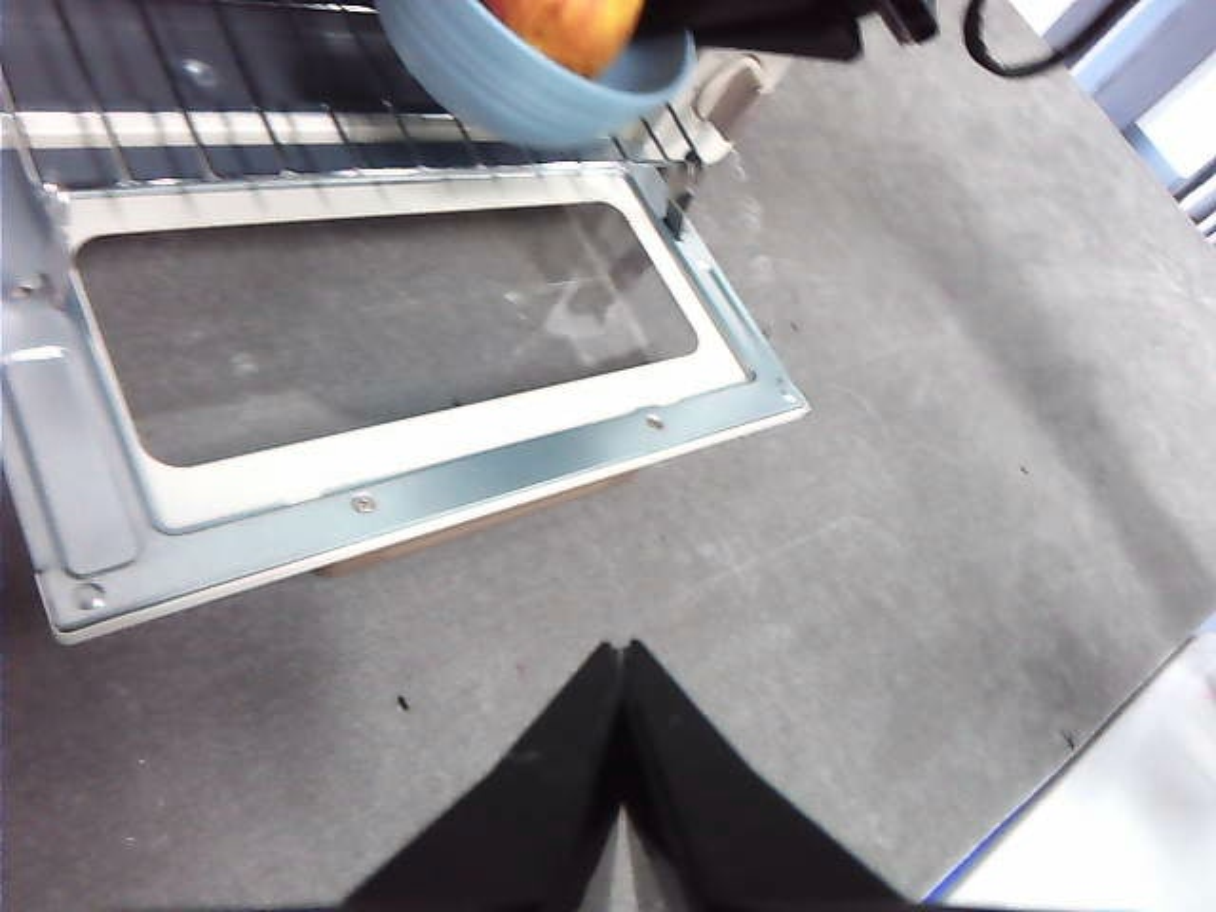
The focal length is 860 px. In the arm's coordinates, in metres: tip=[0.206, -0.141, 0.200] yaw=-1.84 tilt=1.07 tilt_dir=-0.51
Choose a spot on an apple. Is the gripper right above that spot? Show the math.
Apple: pixel (584, 37)
Spot straight below the gripper: (379, 910)
Gap right in the image ≈ 0.001 m
Gap up in the image ≈ 0.252 m
Image right, in the arm's axes = (cos(yaw), sin(yaw)) = (cos(-1.84), sin(-1.84)) = (-0.266, -0.964)
Image up, in the arm's axes = (-sin(yaw), cos(yaw)) = (0.964, -0.266)
Move = gap right × image right + gap up × image up = 0.001 × (-0.266, -0.964) + 0.252 × (0.964, -0.266) = (0.243, -0.068) m
Target = tip + move = (0.206, -0.141) + (0.243, -0.068) = (0.449, -0.209) m
Length of the move = √(0.243² + (-0.068)²) = 0.252 m
Lined up (within 0.02 m)? 0.252 ≥ 0.02, so no
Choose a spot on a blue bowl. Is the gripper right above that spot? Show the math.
Blue bowl: pixel (466, 57)
Spot straight below the gripper: (379, 910)
Gap right in the image ≈ -0.037 m (measured in the arm's xy plane; from this camera angle, the point appears right of the landing spot)
Gap up in the image ≈ 0.220 m
Image right, in the arm's axes = (cos(yaw), sin(yaw)) = (cos(-1.84), sin(-1.84)) = (-0.266, -0.964)
Image up, in the arm's axes = (-sin(yaw), cos(yaw)) = (0.964, -0.266)
Move = gap right × image right + gap up × image up = -0.037 × (-0.266, -0.964) + 0.220 × (0.964, -0.266) = (0.222, -0.023) m
Target = tip + move = (0.206, -0.141) + (0.222, -0.023) = (0.428, -0.164) m
Length of the move = √(0.222² + (-0.023)²) = 0.223 m
Lined up (within 0.02 m)? 0.223 ≥ 0.02, so no
